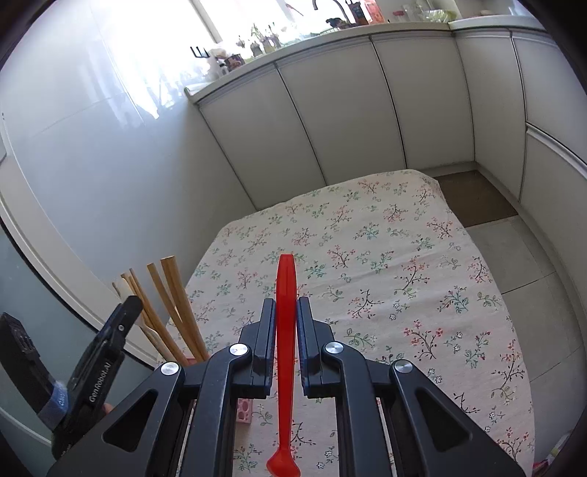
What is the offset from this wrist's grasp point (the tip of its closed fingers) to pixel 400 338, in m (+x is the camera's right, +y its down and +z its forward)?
(0.146, 0.081, 0.120)

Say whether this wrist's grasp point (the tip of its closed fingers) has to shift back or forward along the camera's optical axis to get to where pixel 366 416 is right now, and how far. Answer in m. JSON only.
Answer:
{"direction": "back", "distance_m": 0.086}

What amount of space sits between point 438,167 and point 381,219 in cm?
77.9

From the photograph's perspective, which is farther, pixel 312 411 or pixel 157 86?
pixel 157 86

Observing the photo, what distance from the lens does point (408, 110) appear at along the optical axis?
0.707 metres

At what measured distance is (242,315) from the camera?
39.3cm

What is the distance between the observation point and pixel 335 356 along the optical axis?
7.1 centimetres

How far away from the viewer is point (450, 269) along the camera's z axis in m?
0.281

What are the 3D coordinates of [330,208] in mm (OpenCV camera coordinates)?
(100, -91, 509)

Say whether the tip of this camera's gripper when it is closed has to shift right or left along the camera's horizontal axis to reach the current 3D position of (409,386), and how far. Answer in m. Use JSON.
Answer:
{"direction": "right", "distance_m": 0.036}

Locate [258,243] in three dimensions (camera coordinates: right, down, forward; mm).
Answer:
(-67, -11, 531)

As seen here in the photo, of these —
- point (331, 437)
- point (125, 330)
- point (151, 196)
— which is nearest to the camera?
point (125, 330)

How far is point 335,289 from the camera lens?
0.357 meters

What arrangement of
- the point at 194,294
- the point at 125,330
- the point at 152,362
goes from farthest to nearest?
the point at 194,294, the point at 152,362, the point at 125,330

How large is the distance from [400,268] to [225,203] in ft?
2.619

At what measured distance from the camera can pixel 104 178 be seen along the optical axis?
0.427 meters

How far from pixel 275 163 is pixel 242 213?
285mm

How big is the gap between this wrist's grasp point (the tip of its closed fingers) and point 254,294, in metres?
0.302

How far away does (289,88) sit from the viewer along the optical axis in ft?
2.431

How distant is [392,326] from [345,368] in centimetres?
24.5

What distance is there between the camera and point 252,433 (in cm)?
22.4

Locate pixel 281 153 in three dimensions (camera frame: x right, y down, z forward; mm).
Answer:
(-24, -427, 953)

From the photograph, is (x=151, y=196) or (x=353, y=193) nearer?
(x=353, y=193)

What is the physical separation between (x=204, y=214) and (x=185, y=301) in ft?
2.179

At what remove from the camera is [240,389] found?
0.206 ft

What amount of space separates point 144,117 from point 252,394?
83.5cm
